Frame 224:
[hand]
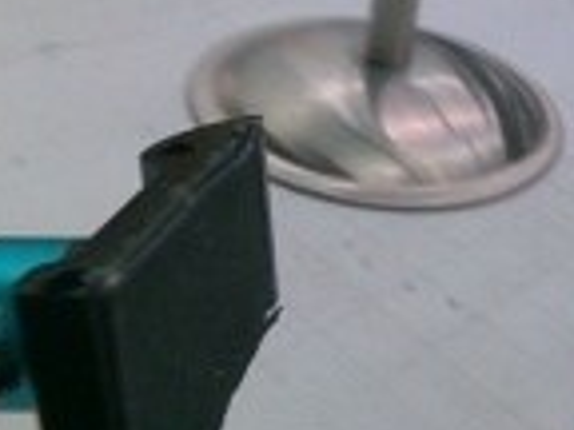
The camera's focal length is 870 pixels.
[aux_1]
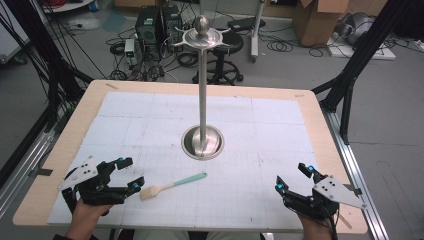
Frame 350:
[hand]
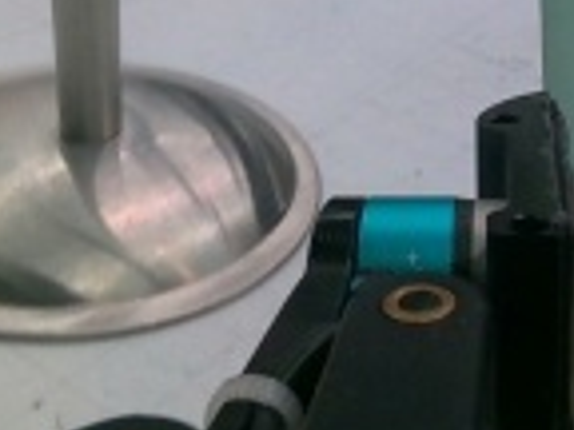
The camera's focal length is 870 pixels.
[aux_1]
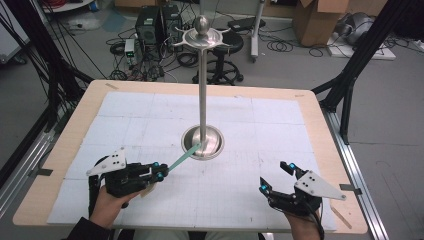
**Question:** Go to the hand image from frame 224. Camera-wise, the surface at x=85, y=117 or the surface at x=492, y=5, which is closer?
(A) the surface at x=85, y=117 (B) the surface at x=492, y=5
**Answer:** (A)

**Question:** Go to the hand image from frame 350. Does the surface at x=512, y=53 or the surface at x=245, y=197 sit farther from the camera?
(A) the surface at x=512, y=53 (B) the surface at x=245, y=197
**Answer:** (A)

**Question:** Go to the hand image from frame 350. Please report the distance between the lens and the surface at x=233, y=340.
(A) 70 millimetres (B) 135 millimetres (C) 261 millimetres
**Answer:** (C)

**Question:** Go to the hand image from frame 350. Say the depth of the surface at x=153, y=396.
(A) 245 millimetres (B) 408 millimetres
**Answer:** (A)

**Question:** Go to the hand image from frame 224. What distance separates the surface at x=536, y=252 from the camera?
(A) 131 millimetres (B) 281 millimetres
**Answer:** (B)

